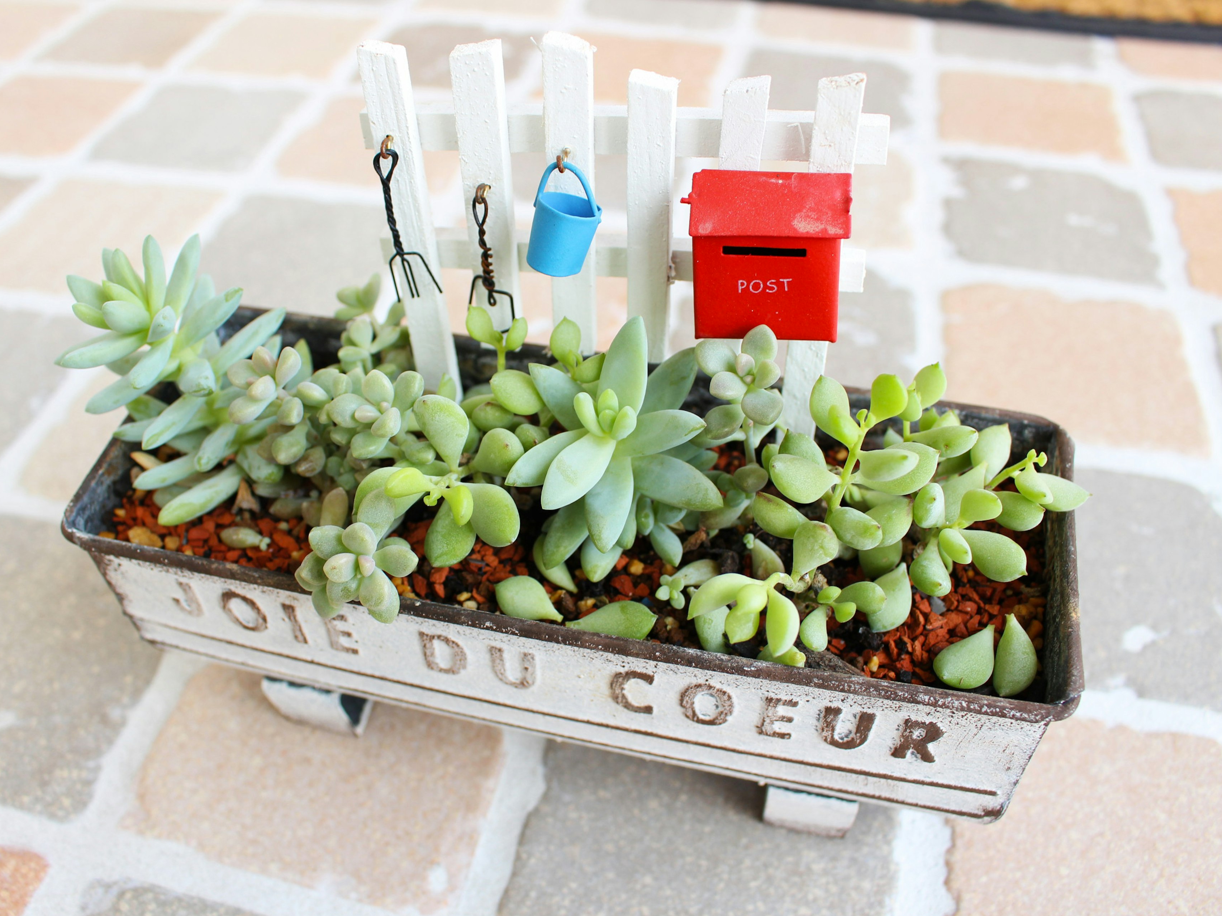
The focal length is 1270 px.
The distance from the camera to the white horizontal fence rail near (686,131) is 36.2 centimeters.
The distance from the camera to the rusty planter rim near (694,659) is 33.8 centimeters.
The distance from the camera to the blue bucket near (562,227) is 35.6 centimeters.
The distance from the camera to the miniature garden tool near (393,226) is 37.9 centimeters.
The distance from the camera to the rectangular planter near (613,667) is 35.2 centimeters.
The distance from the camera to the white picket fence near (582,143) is 36.1 centimeters.
